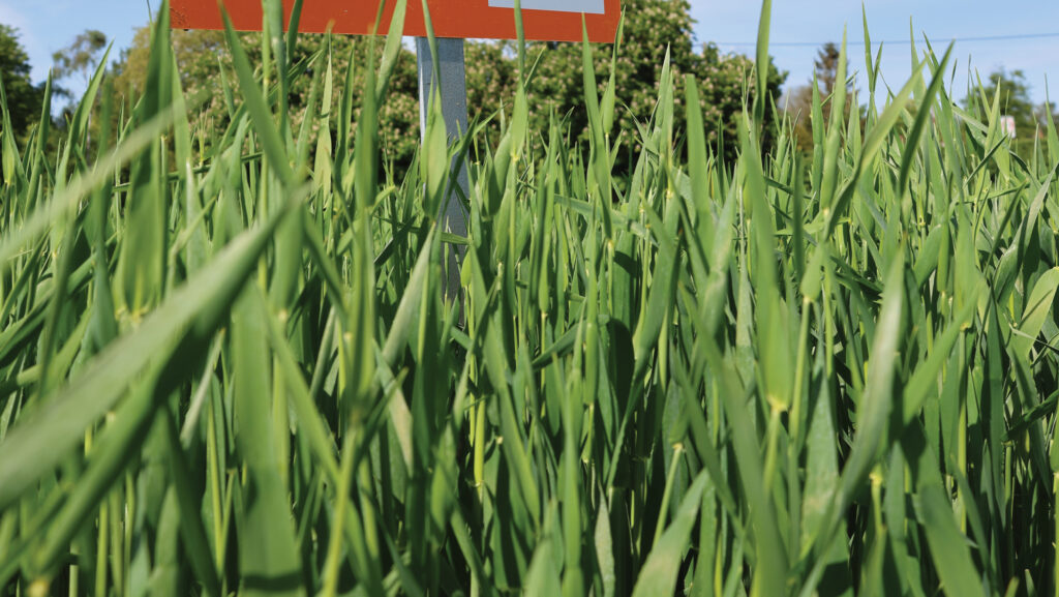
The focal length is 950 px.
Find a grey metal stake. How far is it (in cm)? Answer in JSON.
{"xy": [453, 130], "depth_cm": 111.3}
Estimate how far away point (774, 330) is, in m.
0.434
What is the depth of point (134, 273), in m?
0.431
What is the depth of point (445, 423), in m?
0.483
